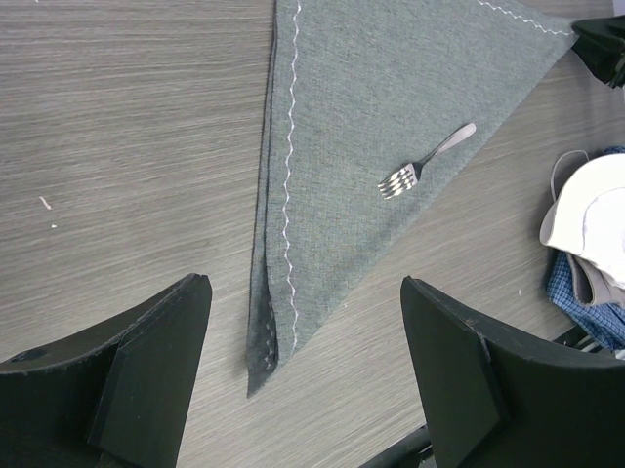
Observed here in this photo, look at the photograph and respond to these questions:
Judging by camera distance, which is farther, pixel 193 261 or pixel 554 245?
pixel 554 245

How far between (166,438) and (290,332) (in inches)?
9.02

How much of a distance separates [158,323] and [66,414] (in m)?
0.04

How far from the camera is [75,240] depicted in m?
0.29

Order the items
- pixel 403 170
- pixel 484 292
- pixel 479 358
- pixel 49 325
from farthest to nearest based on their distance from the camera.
pixel 484 292, pixel 403 170, pixel 49 325, pixel 479 358

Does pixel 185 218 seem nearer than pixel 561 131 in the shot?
Yes

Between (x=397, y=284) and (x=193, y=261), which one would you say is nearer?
(x=193, y=261)

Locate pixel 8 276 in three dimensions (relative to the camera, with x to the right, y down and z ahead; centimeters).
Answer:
(-21.6, 2.8, 26.8)

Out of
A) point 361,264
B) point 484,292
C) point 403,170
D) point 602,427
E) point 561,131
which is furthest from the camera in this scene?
point 561,131

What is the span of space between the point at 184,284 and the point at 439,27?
18.14 inches

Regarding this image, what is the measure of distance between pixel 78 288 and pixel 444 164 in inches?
15.51

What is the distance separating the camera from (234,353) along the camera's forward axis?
344 millimetres

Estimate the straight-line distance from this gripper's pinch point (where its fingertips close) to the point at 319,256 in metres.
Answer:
0.23

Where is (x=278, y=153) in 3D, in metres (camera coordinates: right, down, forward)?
(-0.032, -0.077, 0.358)

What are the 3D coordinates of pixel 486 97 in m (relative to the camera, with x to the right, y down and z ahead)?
(0.225, -0.179, 0.493)

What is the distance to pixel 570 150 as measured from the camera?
1.913 feet

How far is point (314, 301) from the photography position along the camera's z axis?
367mm

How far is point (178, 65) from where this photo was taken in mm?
319

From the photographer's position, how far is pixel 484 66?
19.32 inches

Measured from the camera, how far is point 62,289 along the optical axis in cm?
28.3

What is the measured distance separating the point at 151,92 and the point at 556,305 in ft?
1.97

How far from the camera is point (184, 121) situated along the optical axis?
32.2cm

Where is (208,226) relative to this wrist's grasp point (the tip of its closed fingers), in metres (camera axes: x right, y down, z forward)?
(-0.088, -0.026, 0.183)

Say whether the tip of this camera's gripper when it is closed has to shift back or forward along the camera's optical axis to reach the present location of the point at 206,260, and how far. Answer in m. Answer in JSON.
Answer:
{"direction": "forward", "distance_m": 0.182}

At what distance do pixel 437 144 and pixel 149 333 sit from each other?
0.43m

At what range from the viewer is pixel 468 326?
91 mm

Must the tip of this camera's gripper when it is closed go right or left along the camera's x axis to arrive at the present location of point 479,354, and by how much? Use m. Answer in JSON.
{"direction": "right", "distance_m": 0.039}
